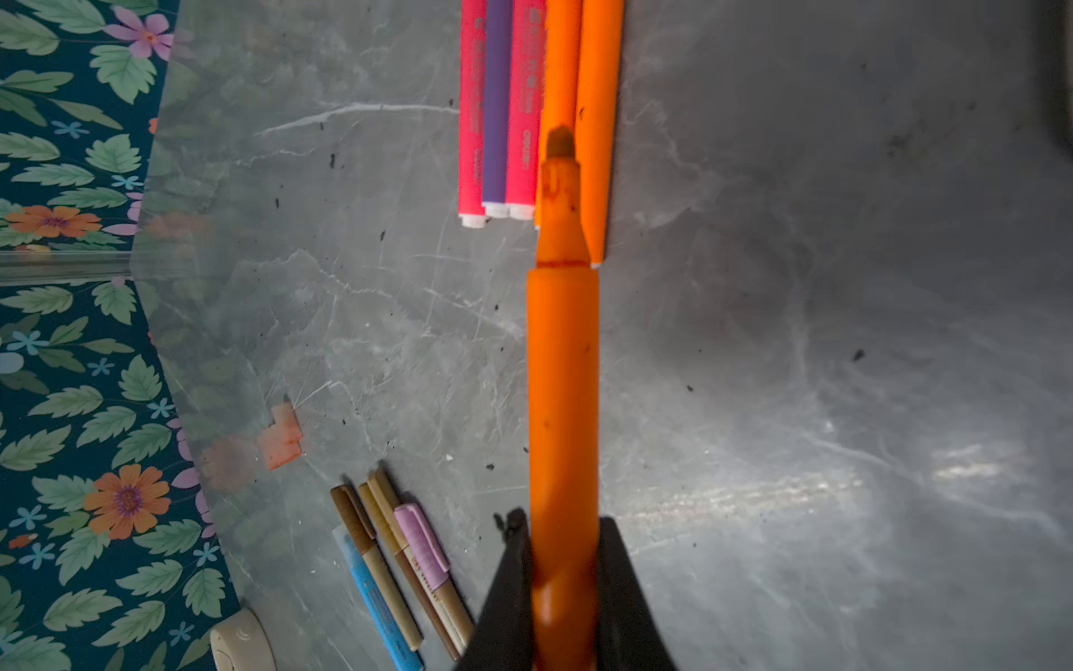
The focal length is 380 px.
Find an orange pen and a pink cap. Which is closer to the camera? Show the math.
Orange pen: at (556, 553), depth ≈ 7.2 cm
Pink cap: at (419, 534), depth ≈ 26.6 cm
Compare the depths: 7.2 < 26.6
Closer: orange pen
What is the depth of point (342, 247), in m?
0.280
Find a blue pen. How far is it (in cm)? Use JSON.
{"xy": [393, 637], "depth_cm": 30.5}
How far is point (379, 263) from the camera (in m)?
0.258
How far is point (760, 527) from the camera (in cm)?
14.8
